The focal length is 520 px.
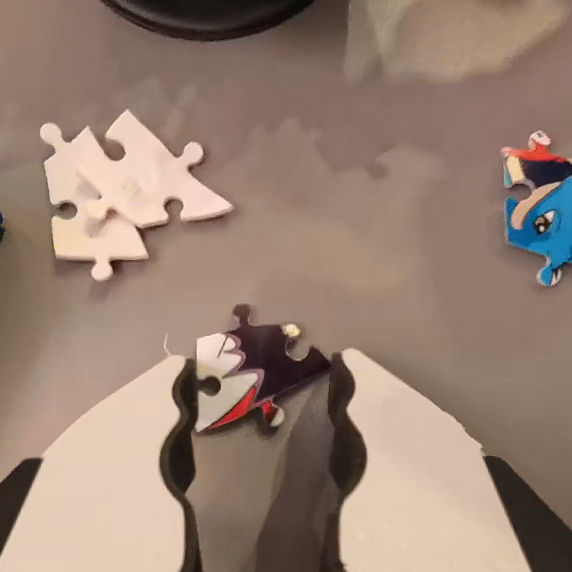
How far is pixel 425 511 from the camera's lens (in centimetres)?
7.6

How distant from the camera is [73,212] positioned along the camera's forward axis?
0.16 meters

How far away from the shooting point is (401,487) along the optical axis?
0.267 feet

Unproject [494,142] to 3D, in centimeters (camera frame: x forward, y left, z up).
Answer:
(16.1, -5.7, 3.7)

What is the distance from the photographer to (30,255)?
0.15 metres

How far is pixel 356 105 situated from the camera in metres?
0.16

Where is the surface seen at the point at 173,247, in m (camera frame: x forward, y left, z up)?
(0.153, 0.032, 0.009)

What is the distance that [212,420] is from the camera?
5.35 inches

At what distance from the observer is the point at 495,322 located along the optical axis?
5.80 inches

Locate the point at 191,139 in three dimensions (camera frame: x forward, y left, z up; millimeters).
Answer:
(161, 27, 39)

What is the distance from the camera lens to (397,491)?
8.0 centimetres

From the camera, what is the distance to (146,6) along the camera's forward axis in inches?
6.46
